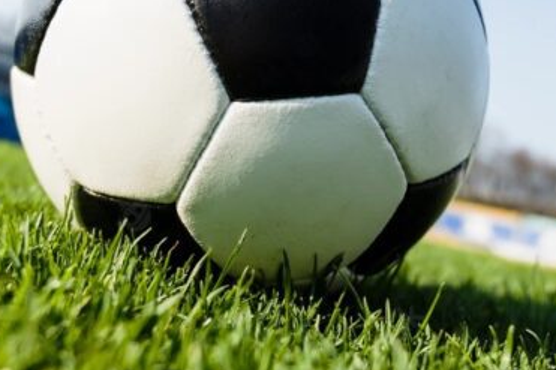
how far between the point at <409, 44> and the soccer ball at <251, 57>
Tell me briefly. Estimated: 2.8 inches.
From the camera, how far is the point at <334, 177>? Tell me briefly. Somewhere near 14.7 inches.
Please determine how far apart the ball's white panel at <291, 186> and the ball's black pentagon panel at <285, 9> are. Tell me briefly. Roughly 2.9 inches in a straight line.
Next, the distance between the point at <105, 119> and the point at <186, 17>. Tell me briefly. 2.2 inches or so.
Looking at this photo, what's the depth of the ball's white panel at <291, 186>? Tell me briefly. Roughly 14.6 inches from the viewpoint.
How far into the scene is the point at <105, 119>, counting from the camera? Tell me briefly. Close to 14.8 inches.
